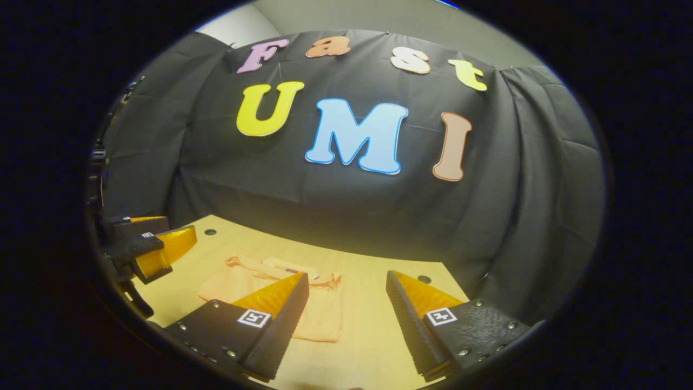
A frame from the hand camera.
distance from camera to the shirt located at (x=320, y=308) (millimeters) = 360
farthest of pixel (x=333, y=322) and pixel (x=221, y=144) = pixel (x=221, y=144)
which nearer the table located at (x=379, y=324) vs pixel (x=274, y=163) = table located at (x=379, y=324)
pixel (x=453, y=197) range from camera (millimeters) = 598
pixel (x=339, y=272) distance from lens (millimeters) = 542
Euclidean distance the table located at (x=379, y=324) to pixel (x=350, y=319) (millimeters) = 76
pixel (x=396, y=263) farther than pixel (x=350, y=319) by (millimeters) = 294
